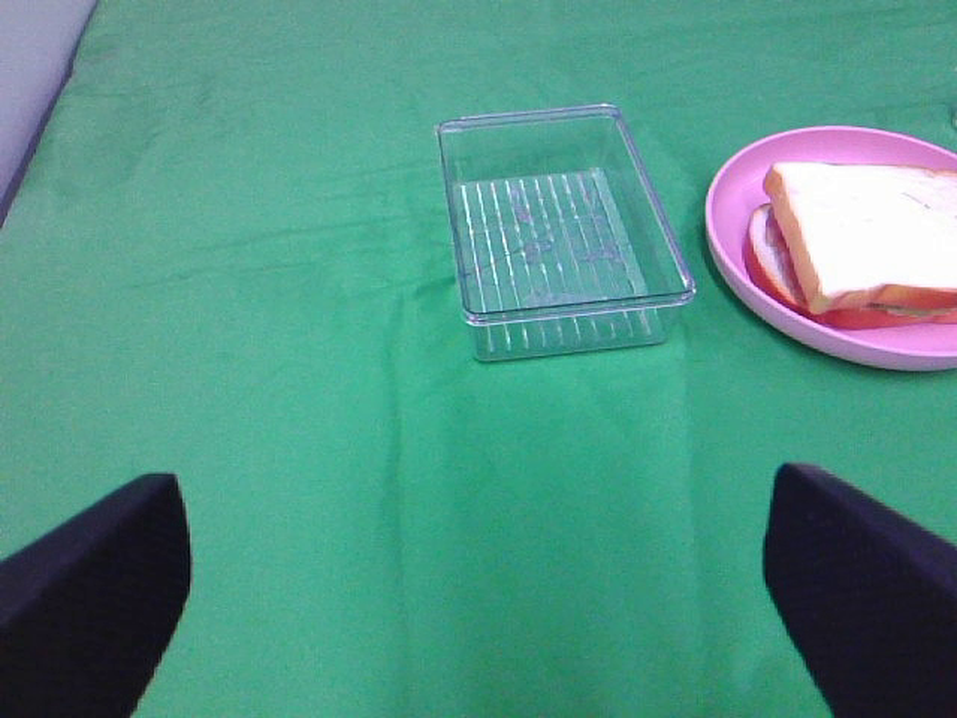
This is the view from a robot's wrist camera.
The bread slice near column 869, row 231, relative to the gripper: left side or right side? right
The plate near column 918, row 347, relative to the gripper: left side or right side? right
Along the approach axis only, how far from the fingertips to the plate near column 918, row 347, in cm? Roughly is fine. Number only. 30
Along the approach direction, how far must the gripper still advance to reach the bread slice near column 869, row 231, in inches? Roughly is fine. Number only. 14
